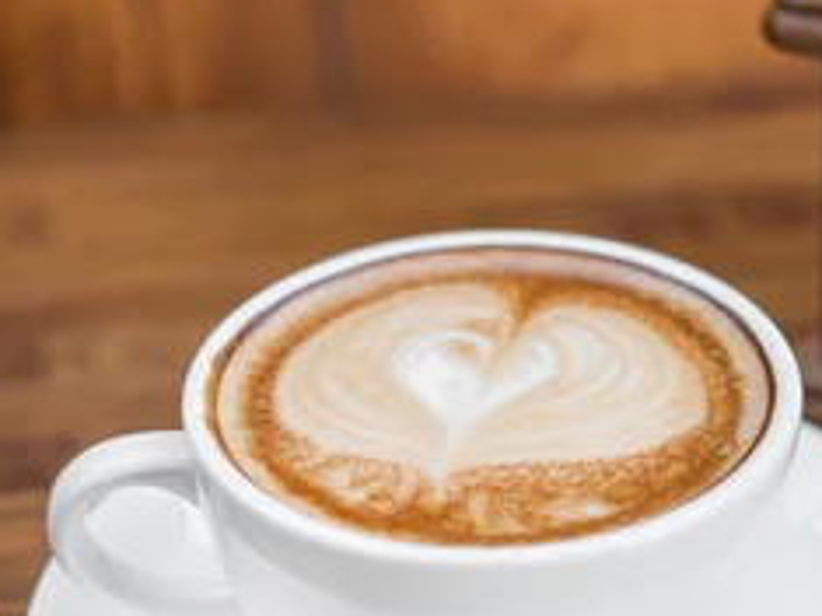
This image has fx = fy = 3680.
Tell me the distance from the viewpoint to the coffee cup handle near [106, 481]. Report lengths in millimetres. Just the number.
608
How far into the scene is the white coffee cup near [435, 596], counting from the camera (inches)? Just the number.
22.5
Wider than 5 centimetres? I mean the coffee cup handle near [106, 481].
Nope.
